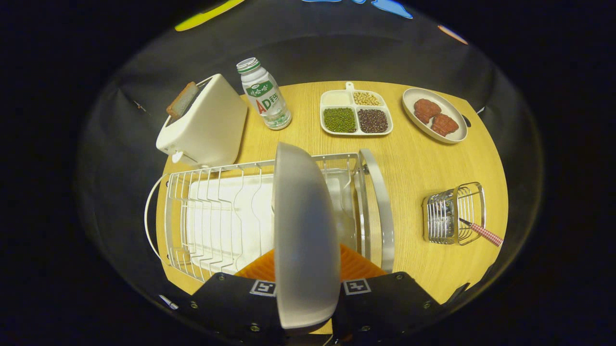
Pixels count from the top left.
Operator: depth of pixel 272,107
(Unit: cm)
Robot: It's about 26 cm away.
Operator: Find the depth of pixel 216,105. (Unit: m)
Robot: Estimated at 0.23 m.
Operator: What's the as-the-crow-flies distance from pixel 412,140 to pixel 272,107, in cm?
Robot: I get 30 cm.
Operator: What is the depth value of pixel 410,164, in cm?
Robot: The camera is 27 cm from pixel 410,164.
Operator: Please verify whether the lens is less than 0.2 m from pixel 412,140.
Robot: nope
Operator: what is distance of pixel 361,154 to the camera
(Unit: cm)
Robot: The depth is 19 cm.
